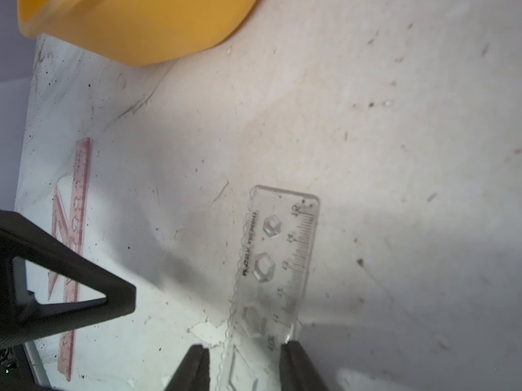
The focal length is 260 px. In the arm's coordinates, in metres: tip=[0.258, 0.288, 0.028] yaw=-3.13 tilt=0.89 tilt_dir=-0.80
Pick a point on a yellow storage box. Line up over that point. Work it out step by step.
Yellow storage box: at (137, 19)
Going straight down, the gripper lands at: (267, 346)
Error right in the image ≈ -0.033 m
Error up in the image ≈ 0.125 m
Image right, in the arm's axes = (cos(yaw), sin(yaw)) = (cos(-3.13), sin(-3.13)) = (-1.000, -0.012)
Image up, in the arm's axes = (-sin(yaw), cos(yaw)) = (0.012, -1.000)
Move = error right * image right + error up * image up = -0.033 * (-1.000, -0.012) + 0.125 * (0.012, -1.000) = (0.035, -0.125) m
New position = tip + move = (0.258, 0.288) + (0.035, -0.125) = (0.293, 0.163) m
Distance to move = sqrt(0.035^2 + (-0.125)^2) = 0.130 m
Lined up before moving (within 0.02 m)? 0.130 >= 0.02, so no
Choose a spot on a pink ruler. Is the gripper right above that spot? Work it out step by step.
Pink ruler: at (77, 207)
Going straight down, the gripper lands at: (267, 346)
Error right in the image ≈ -0.218 m
Error up in the image ≈ 0.073 m
Image right, in the arm's axes = (cos(yaw), sin(yaw)) = (cos(-3.13), sin(-3.13)) = (-1.000, -0.012)
Image up, in the arm's axes = (-sin(yaw), cos(yaw)) = (0.012, -1.000)
Move = error right * image right + error up * image up = -0.218 * (-1.000, -0.012) + 0.073 * (0.012, -1.000) = (0.219, -0.070) m
New position = tip + move = (0.258, 0.288) + (0.219, -0.070) = (0.477, 0.218) m
Distance to move = sqrt(0.219^2 + (-0.070)^2) = 0.230 m
Lined up (within 0.02 m)? 0.230 >= 0.02, so no
